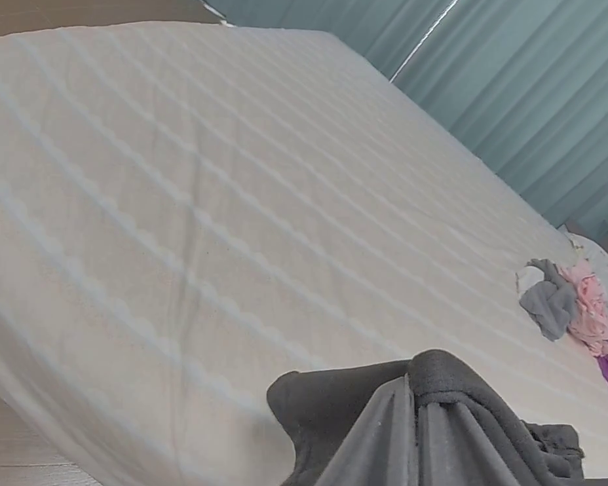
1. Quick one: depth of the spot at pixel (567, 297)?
About 0.625 meters.
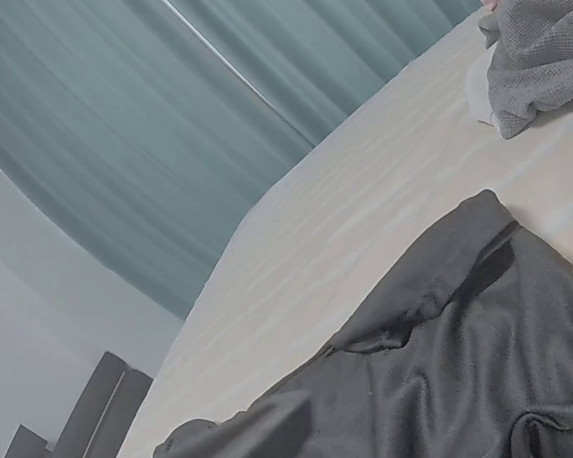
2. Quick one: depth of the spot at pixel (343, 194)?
About 0.573 meters.
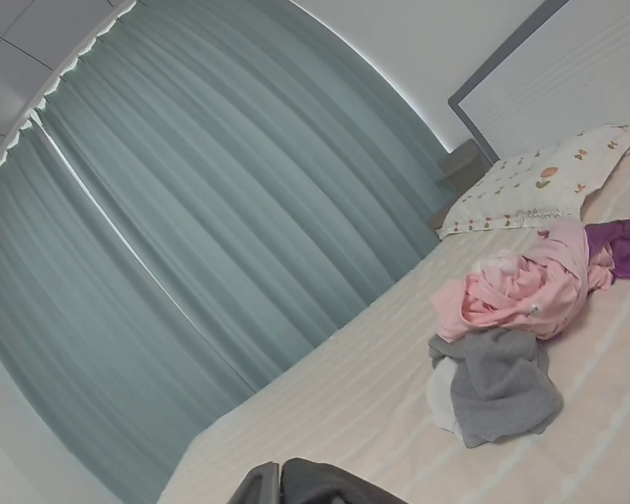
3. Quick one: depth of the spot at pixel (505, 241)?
About 0.756 meters.
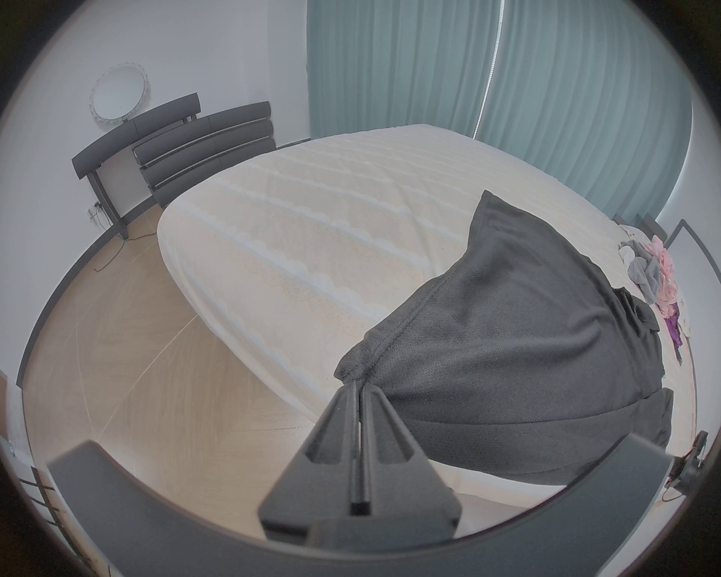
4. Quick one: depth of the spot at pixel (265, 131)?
About 1.386 meters.
